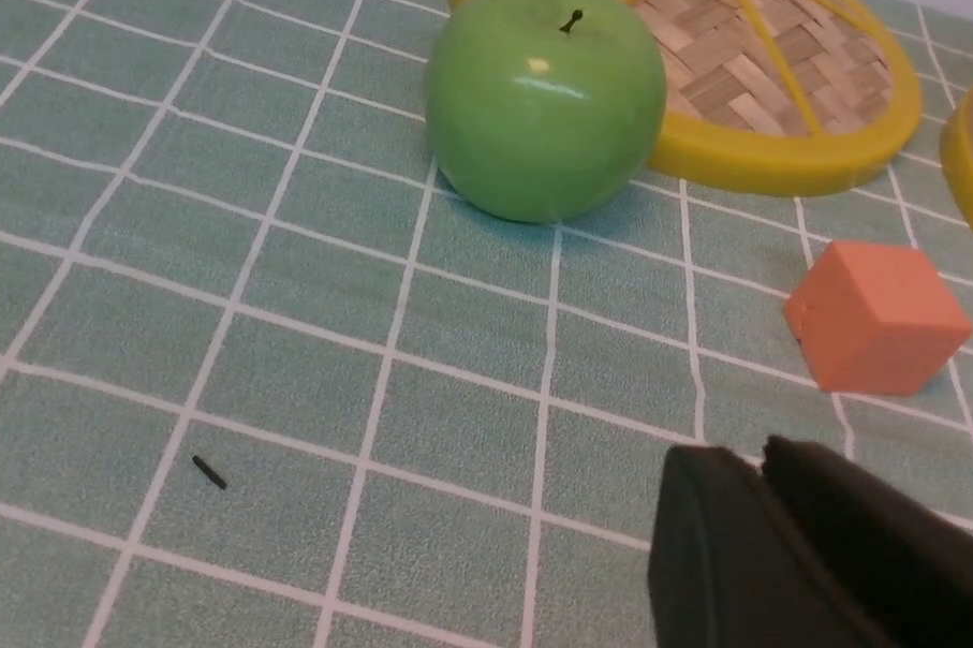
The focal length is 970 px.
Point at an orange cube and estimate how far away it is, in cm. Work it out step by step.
Location: (881, 327)
Edges: (815, 379), (929, 260)
Size in the image = √((929 − 815)² + (379 − 260)²) = 165 px
Actual size ≈ 5.4 cm
Distance from the camera = focal length × actual size ÷ size in the image = 970 × 5.4 ÷ 165 = 31.7 cm
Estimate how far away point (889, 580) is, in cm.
9.0
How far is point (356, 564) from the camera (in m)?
0.24
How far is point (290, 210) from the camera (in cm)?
31.6
